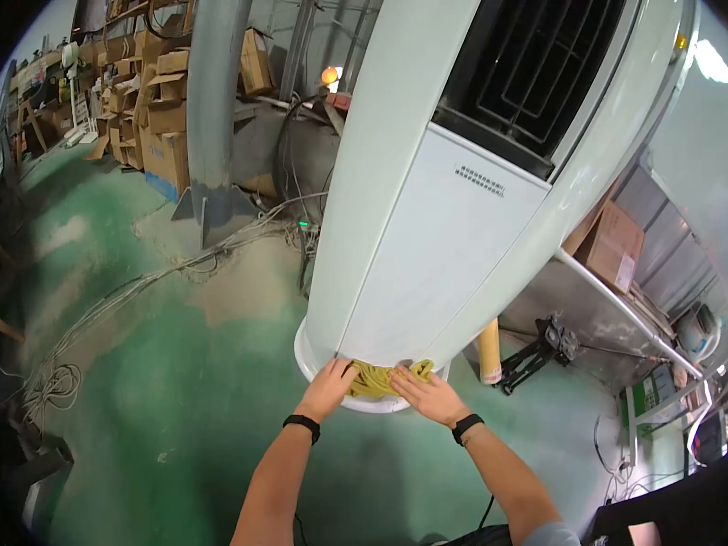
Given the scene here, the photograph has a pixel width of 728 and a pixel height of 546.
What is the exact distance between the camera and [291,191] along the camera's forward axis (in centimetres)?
99.1

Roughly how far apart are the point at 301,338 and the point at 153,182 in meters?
1.10

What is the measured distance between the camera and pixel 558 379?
0.92m

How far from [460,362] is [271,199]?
36.61 inches

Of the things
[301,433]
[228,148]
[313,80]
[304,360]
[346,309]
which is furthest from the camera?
[313,80]

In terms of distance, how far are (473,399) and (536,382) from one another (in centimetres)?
34.4

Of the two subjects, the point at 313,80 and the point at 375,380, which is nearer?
the point at 375,380

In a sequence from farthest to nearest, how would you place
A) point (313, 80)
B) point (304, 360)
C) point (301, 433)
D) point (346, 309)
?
point (313, 80) → point (304, 360) → point (346, 309) → point (301, 433)

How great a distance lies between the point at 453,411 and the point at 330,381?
228 millimetres

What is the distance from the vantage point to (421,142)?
241 millimetres

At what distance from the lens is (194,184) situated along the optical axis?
827 millimetres

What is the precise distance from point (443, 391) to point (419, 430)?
0.33 m

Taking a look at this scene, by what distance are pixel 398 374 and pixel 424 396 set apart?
0.07m

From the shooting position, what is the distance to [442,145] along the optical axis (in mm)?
232

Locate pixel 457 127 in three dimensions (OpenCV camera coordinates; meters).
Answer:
(0.084, -0.134, 0.221)

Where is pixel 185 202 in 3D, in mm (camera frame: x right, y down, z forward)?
(-706, -277, 915)

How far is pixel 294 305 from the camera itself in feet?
2.72

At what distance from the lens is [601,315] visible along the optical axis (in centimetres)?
81.7

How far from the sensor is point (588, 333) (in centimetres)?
83.2

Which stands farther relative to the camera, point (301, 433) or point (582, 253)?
point (582, 253)

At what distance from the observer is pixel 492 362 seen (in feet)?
2.54

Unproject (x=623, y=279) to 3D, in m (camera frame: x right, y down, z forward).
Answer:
(0.968, 0.018, 0.708)
